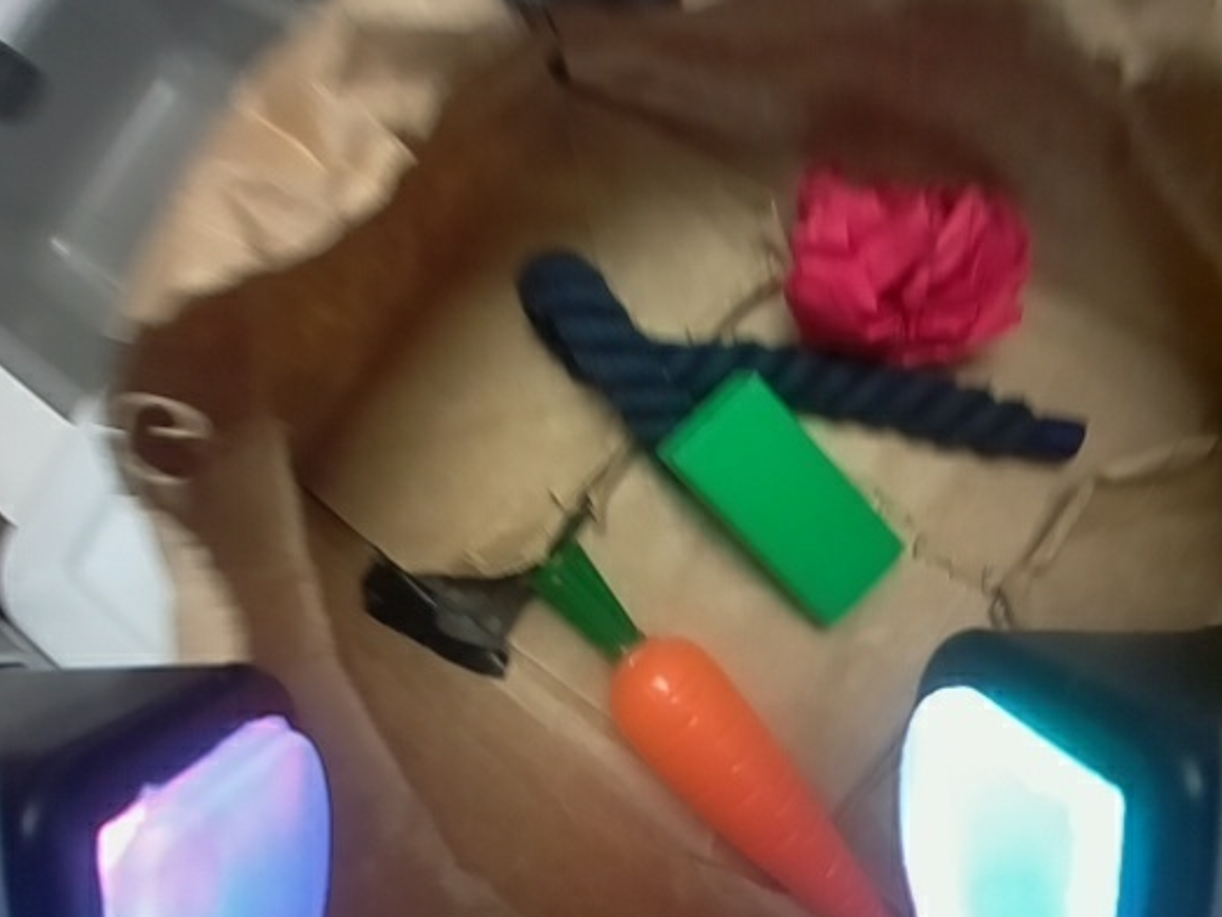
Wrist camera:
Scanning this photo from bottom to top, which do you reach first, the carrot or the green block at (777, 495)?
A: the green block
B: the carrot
B
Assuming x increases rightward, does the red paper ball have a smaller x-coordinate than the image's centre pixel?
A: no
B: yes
A
